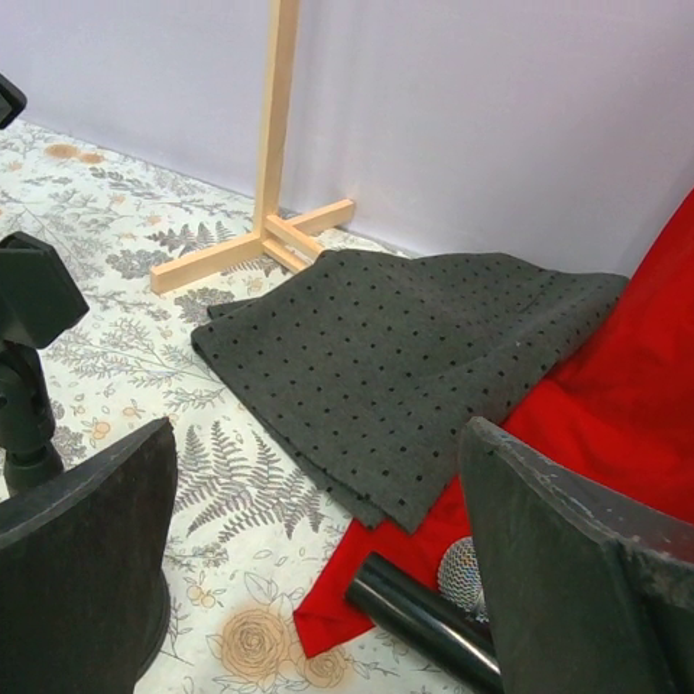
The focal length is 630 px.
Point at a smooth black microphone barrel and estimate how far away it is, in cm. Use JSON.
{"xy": [405, 607], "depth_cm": 35.5}
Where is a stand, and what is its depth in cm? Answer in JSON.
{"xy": [281, 237], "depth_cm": 63.6}
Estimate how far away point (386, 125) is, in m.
0.668
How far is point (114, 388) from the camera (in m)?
0.496
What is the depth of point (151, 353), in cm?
53.1
